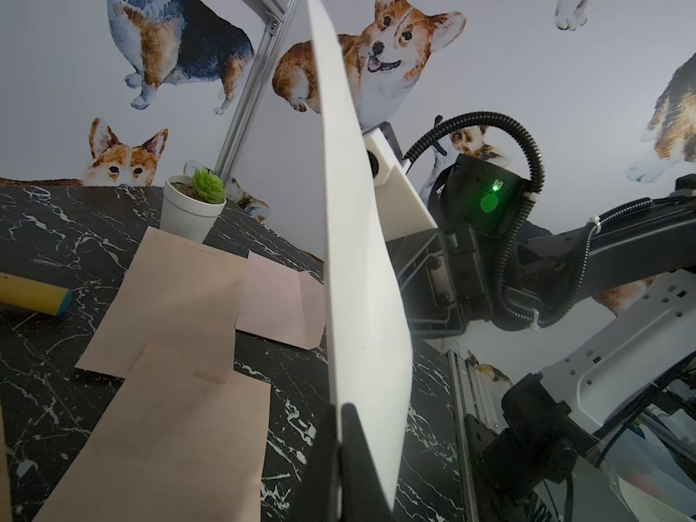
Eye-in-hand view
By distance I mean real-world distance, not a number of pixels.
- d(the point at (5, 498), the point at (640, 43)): 36.1 inches.
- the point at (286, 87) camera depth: 26.8 inches.
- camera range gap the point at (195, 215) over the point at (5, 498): 10.4 inches.
